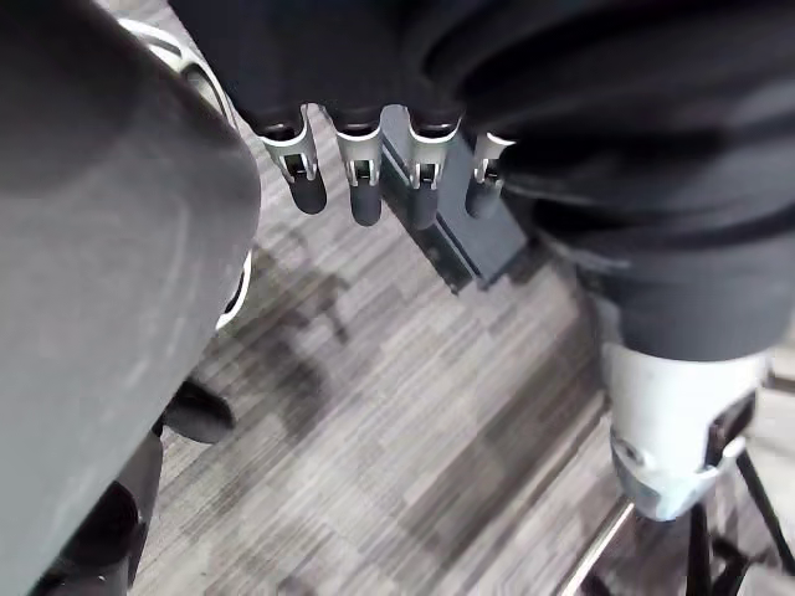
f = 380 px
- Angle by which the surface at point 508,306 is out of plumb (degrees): 90
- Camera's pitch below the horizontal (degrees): 72
